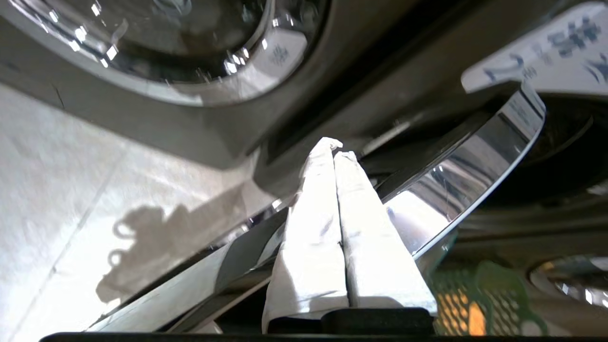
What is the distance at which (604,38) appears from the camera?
0.32 meters

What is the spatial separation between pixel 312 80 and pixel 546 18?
30.7cm

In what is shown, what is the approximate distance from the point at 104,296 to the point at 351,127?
706 mm

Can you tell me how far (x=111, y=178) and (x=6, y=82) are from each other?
11.46 inches

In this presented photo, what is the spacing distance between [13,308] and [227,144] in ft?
1.90

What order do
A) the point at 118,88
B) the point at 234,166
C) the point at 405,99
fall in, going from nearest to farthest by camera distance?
the point at 405,99 < the point at 118,88 < the point at 234,166

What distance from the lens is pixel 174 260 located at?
0.82 metres

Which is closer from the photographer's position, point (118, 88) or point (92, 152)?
point (118, 88)

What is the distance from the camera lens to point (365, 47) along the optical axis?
428 mm

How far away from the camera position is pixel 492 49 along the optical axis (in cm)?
36.0

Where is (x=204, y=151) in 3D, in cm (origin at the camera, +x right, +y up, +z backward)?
(-26.8, 5.8, -83.0)

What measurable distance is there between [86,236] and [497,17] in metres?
0.91

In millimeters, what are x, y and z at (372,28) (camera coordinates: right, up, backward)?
(88, 186, -393)

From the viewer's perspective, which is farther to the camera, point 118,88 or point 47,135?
point 47,135

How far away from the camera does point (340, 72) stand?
48.8 centimetres

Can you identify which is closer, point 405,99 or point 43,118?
point 405,99

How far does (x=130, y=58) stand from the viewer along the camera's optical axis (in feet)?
1.69

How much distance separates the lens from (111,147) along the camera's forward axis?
0.82m

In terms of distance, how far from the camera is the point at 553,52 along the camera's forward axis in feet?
1.14

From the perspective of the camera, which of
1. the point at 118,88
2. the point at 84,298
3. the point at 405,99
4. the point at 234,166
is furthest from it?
the point at 234,166

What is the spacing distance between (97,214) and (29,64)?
38.2 cm

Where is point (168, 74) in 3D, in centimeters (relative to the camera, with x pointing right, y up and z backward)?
(-23.4, 16.9, -52.6)

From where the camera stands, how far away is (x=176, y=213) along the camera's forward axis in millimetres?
859
